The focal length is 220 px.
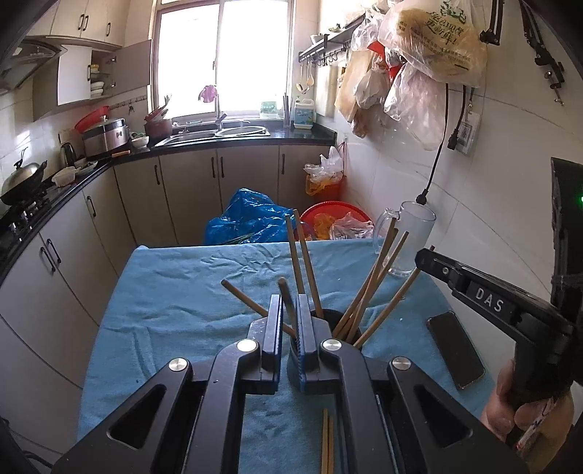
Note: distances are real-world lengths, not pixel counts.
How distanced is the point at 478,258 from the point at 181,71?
7.063ft

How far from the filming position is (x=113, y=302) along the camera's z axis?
0.34m

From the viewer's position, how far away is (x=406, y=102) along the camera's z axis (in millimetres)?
464

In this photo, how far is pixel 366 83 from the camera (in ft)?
2.18

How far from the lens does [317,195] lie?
3.978 ft

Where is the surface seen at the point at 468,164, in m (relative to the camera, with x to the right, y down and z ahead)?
(0.460, -0.204, 0.417)

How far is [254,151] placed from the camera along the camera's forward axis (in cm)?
122.8

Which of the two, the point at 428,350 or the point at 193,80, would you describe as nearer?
the point at 428,350

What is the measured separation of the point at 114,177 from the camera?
108.7 cm

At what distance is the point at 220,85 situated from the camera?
141.9 cm

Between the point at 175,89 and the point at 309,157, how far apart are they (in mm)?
1302

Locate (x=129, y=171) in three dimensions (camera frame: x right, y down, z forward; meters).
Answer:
(-1.015, -0.455, 1.100)

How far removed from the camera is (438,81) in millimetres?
349

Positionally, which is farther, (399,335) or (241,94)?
(241,94)

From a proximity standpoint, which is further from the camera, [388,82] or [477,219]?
[388,82]

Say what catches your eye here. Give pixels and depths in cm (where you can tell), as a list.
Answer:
- dark cylindrical holder (331,317)
- blue cloth-covered table (175,292): 38.5 cm

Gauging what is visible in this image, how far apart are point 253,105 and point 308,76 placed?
0.51 metres

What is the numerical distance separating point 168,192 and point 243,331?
4.088ft
